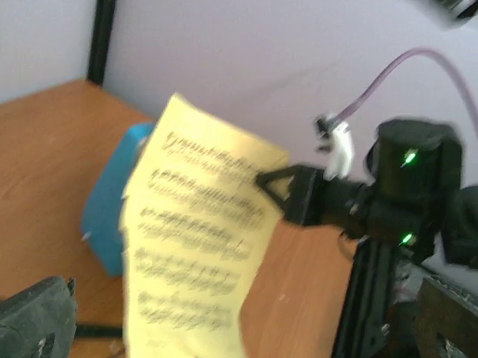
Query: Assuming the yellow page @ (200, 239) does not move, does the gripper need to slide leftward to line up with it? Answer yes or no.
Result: Yes.
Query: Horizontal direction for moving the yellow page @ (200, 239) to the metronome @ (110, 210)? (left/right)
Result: Left.
